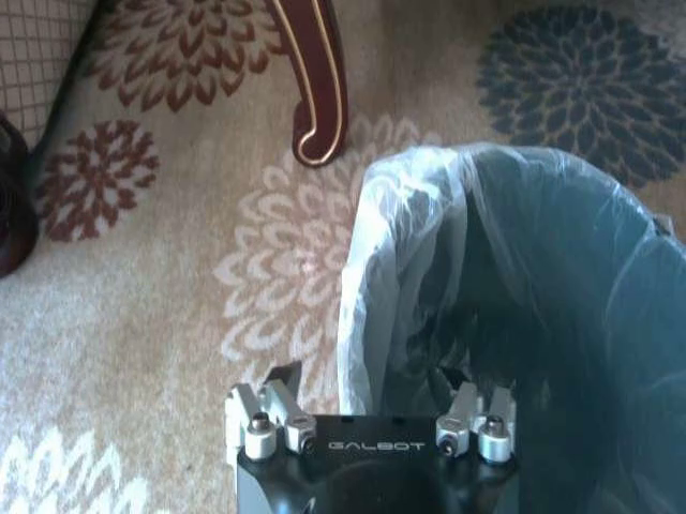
Could you tell me how far apart the surface at column 304, row 235 and the surface at column 200, row 87 really are?
A: 38 centimetres
B: 20 centimetres
A

From where this photo was taken, how far away is the surface at column 18, row 386?
A: 25 centimetres
B: 6 centimetres
C: 12 centimetres
D: 52 centimetres
D

The surface at column 58, row 287 and the surface at column 72, row 94: distance?
A: 18 centimetres
B: 83 centimetres
C: 38 centimetres
D: 8 centimetres
C

How far away from the viewer does the surface at column 200, row 87 sit?
A: 75 centimetres
B: 123 centimetres
A

For the surface at column 644, row 254 and the surface at column 304, row 235, which is farther from the camera?
A: the surface at column 304, row 235
B: the surface at column 644, row 254
A

Give me the depth of the surface at column 58, row 287.
A: 58 centimetres
B: 122 centimetres
A

Depth to the surface at column 72, row 94, please.
A: 109 centimetres
B: 77 centimetres
C: 54 centimetres
B

